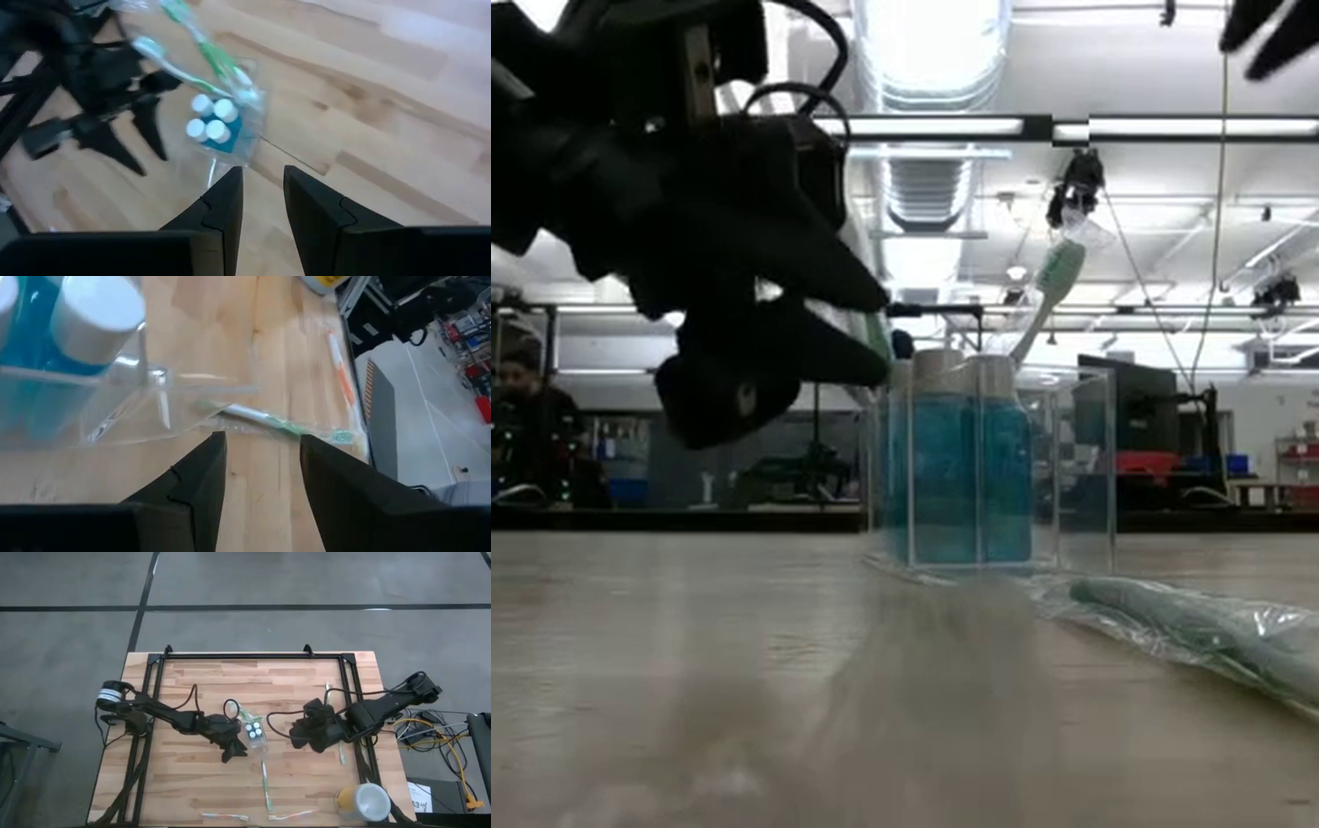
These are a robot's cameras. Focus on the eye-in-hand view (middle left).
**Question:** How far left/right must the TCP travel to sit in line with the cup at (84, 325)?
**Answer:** Left by 4.9 cm.

